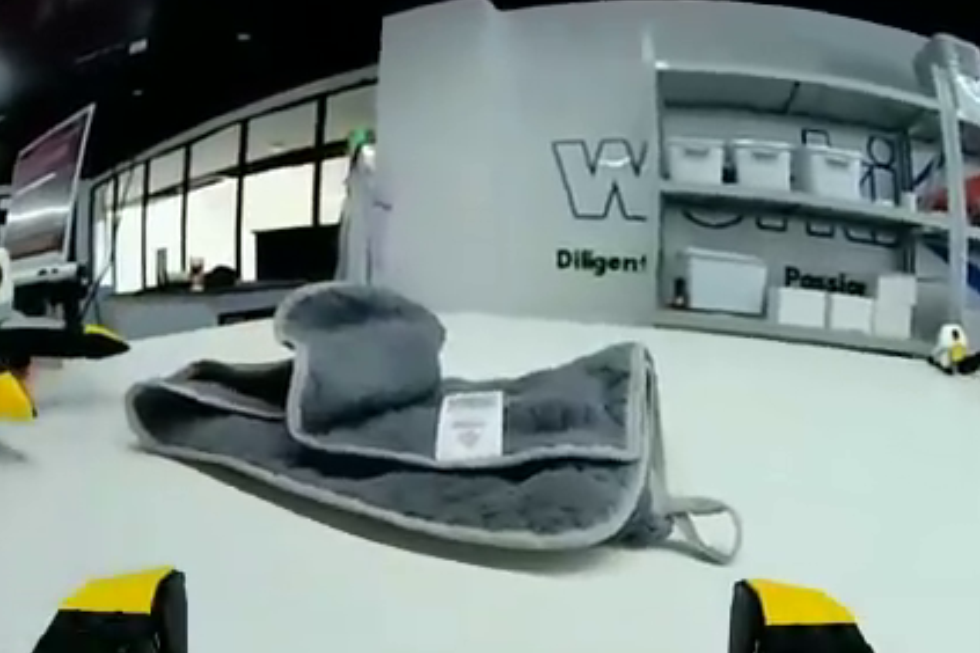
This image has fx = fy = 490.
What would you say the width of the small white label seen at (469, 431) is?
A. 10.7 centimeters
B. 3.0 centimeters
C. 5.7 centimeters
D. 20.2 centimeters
B
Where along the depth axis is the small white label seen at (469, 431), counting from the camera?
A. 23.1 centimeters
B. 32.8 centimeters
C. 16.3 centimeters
A
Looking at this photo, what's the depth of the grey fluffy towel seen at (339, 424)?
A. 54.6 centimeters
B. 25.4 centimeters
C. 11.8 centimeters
B
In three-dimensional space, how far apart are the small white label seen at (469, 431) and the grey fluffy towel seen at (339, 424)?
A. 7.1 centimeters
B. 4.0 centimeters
A
